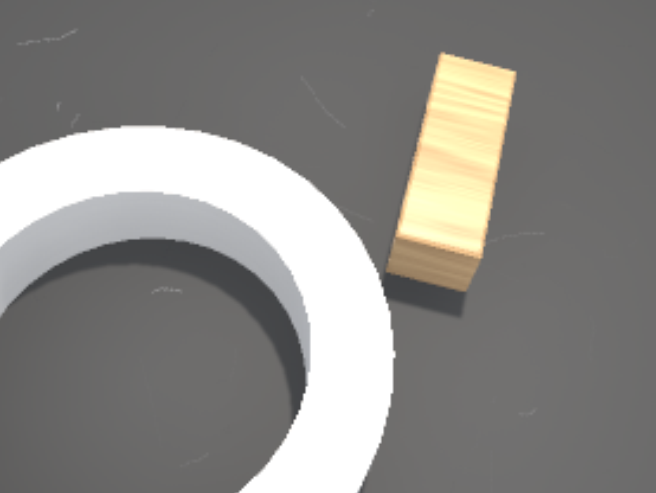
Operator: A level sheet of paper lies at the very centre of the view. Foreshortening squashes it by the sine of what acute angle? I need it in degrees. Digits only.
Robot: 63
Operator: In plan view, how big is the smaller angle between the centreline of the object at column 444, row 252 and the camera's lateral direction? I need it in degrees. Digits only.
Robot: 76
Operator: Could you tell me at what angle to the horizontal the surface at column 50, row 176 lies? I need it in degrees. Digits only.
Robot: 0
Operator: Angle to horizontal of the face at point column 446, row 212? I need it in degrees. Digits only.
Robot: 0
